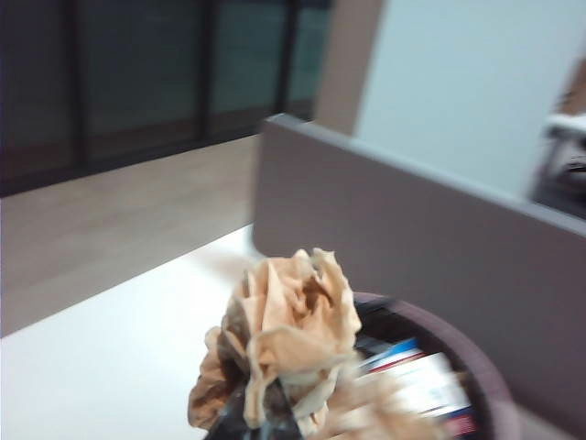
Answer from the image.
Operator: From this vantage point, how far off is the spot at 284,101?
Robot: The spot at 284,101 sits about 4.18 metres away.
Operator: How far away from the viewer does the spot at 20,132 sit?
Robot: 2.53 metres.
Operator: The spot at 320,166 is how far from the camera?
Robot: It's about 0.76 metres away.
Operator: Identify whichever of the spot at 472,35 and the spot at 458,247 lies farther from the camera.
Robot: It would be the spot at 472,35.
Operator: Give me the depth of the spot at 99,329.
Robot: 0.75 metres.
Operator: How far is the spot at 355,42 from where the picture was taken?
Robot: It's roughly 1.91 metres from the lens.
